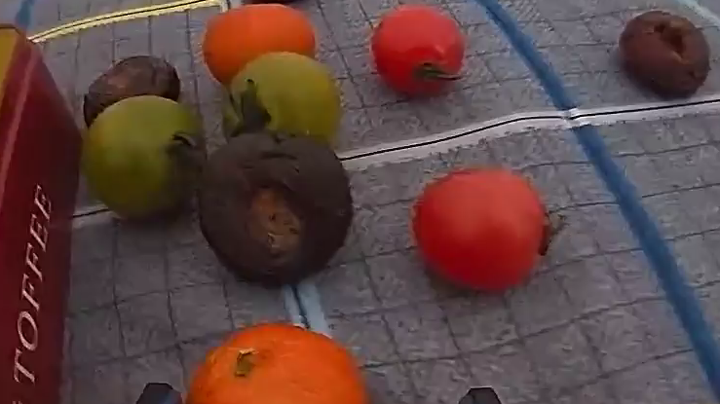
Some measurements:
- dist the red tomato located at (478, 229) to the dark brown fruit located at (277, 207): 2 inches
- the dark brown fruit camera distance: 6 inches
